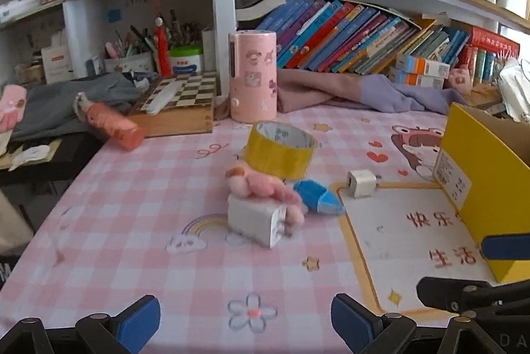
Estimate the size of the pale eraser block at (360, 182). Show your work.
Physical span ≈ 3.2 cm
Edge pixels: (360, 170), (362, 197)
Span in pixels = √((362 − 360)² + (197 − 170)²) = 27 px
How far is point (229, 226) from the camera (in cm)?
32.2
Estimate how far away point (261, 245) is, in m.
0.30
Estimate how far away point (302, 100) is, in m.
0.57
